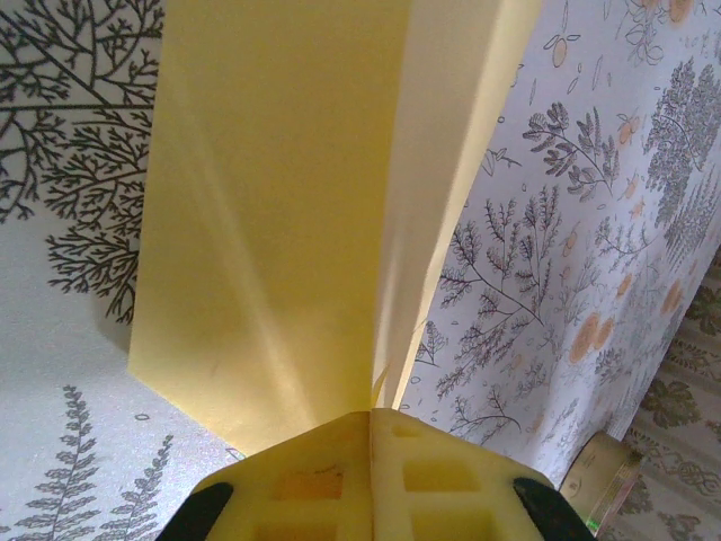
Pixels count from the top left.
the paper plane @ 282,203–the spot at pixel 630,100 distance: 20.6 cm
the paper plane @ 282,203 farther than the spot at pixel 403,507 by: 2.5 cm
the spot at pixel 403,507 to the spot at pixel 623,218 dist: 26.5 cm
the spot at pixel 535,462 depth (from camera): 33.4 cm
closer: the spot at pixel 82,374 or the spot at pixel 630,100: The spot at pixel 82,374
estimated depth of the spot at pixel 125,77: 7.4 cm
